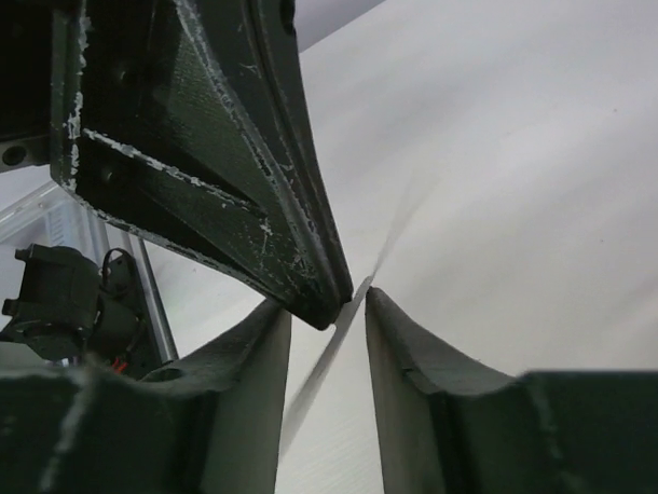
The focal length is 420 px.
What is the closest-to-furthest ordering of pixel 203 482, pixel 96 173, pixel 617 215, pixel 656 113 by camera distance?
pixel 203 482
pixel 96 173
pixel 617 215
pixel 656 113

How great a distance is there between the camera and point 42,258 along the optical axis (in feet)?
1.167

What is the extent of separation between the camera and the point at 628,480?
0.094 feet

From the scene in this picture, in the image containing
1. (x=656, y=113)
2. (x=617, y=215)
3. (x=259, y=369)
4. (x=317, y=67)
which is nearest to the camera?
(x=259, y=369)

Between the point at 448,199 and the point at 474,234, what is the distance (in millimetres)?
49

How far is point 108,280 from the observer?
1.668ft

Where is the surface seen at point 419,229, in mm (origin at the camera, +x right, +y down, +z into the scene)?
(92, -18, 430)

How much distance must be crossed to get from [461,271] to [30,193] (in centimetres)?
63.5

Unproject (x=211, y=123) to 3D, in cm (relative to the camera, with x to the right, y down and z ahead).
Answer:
(-2.9, -3.1, 10.5)

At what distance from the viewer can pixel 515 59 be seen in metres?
0.490

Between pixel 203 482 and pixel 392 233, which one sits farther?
pixel 392 233

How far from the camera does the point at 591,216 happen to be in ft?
1.266

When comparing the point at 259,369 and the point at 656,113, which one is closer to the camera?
the point at 259,369

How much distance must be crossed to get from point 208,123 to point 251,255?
0.120ft

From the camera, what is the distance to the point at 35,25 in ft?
0.328

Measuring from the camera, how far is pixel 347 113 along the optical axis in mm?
527

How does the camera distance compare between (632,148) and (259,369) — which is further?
(632,148)

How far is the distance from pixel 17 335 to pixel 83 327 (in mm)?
48

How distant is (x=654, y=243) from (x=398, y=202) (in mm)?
231

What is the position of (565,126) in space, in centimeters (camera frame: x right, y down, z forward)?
(24.6, -12.5, 43.4)

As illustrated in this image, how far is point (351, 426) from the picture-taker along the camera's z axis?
36.6cm

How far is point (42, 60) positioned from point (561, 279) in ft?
1.279

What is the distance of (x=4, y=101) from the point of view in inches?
4.09
